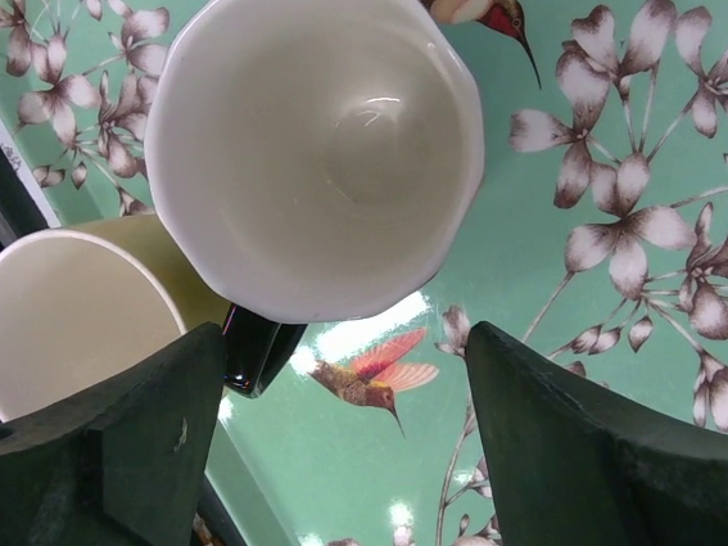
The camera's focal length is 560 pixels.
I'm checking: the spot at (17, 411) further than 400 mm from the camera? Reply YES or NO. NO
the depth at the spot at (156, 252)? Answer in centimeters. It's about 17 cm away.
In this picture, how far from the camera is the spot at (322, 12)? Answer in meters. Approximately 0.13 m.
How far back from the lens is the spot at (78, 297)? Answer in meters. Maybe 0.20 m.
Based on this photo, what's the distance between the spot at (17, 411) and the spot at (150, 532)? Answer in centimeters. Somewhere around 12 cm.
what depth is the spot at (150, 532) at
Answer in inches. The spot at (150, 532) sits about 4 in away.
